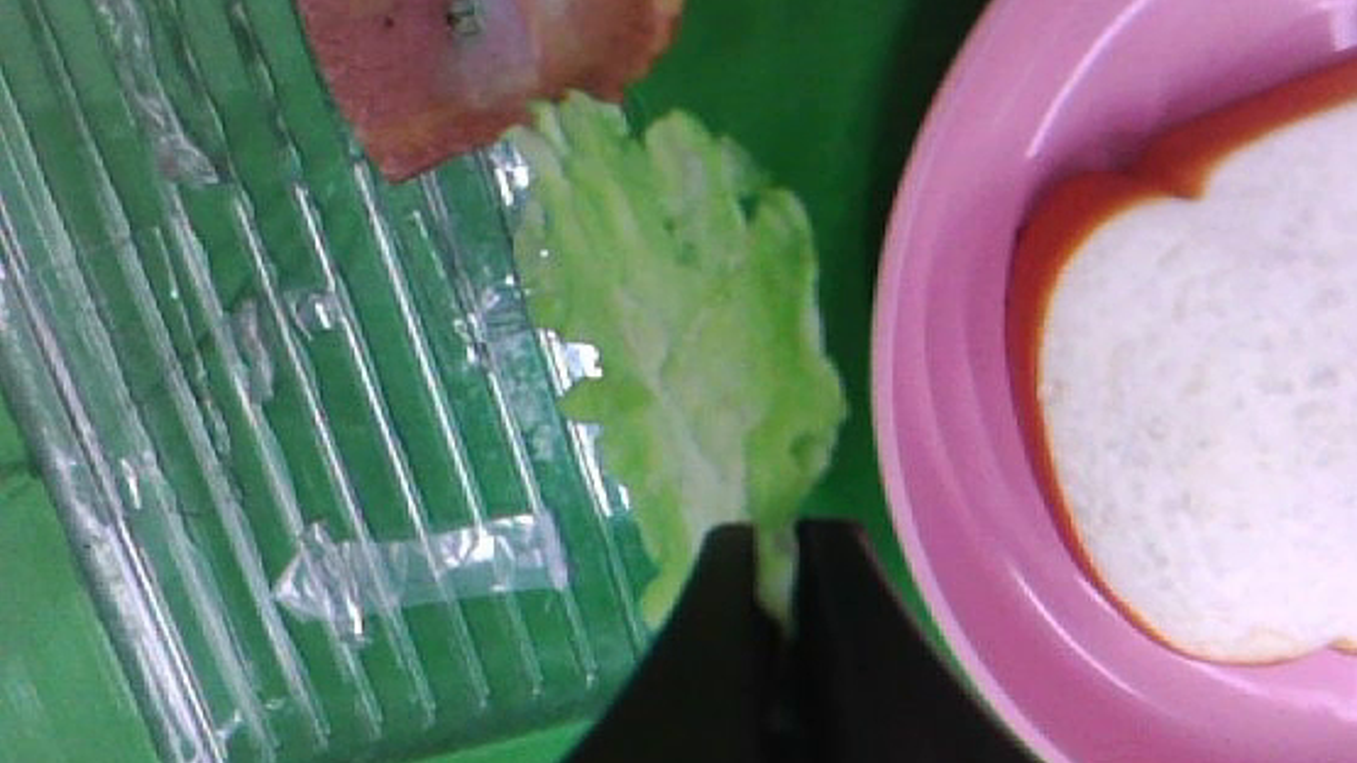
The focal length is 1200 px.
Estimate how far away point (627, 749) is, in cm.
7.8
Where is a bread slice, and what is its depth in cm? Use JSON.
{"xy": [1287, 324], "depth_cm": 19.9}
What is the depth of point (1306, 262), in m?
0.196
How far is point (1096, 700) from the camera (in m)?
0.222
